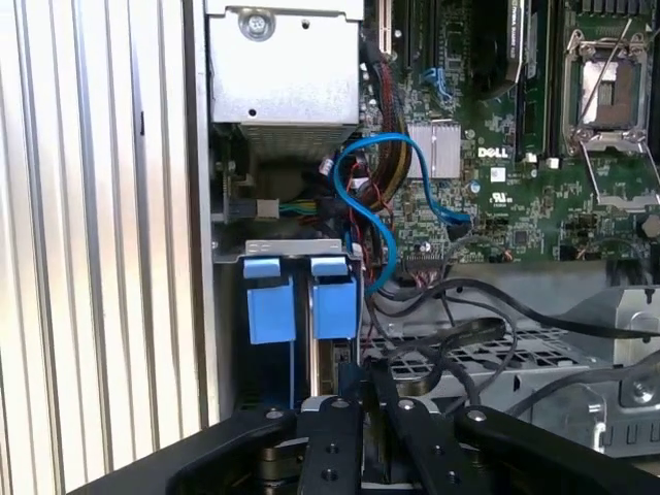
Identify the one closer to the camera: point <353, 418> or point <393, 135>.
point <353, 418>
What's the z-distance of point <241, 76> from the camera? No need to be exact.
0.17 metres
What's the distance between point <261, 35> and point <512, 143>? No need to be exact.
0.25 metres
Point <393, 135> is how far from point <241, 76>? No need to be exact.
0.09 metres
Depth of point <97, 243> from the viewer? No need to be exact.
0.32 metres
